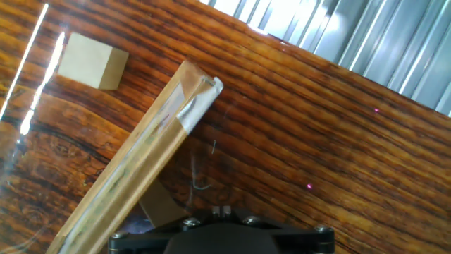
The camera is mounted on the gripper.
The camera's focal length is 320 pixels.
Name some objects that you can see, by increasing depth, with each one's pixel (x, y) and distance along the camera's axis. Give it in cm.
1. beige wooden block: [156, 202], 37.2 cm
2. beige wooden block: [85, 60], 41.4 cm

